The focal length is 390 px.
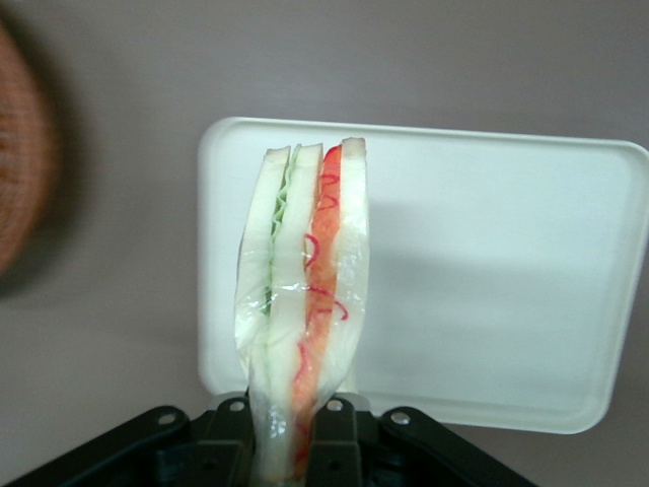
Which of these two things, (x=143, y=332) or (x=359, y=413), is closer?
(x=359, y=413)

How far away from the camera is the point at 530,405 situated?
37.0 centimetres

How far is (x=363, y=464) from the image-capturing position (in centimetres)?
10.6

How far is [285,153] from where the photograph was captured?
18.6cm

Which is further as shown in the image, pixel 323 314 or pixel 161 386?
pixel 161 386

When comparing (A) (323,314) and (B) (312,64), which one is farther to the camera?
(B) (312,64)

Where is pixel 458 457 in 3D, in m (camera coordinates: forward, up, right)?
(0.093, -0.050, 0.031)

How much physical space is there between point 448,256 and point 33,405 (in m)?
0.453

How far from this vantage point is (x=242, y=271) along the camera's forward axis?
147mm

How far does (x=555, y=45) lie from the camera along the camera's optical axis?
314 mm

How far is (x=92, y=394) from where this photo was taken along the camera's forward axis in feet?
1.336

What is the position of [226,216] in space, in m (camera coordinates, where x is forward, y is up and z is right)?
(0.360, 0.029, -0.092)

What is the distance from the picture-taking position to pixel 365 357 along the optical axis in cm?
37.4

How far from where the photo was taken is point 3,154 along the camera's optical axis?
350mm

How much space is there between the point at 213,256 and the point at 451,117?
0.804 ft

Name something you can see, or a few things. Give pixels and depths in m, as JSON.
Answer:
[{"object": "sandwich", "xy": [304, 304], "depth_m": 0.138}, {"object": "tray", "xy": [488, 284], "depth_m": 0.352}]

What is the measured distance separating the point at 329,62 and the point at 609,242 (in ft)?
0.940

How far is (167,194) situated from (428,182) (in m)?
0.235
